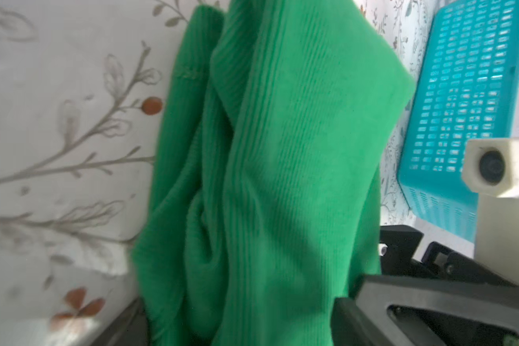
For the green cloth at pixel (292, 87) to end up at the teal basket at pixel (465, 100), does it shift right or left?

Right

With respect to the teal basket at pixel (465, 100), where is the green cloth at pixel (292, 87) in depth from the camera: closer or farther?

Closer

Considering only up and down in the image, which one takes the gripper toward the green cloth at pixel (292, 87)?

Up

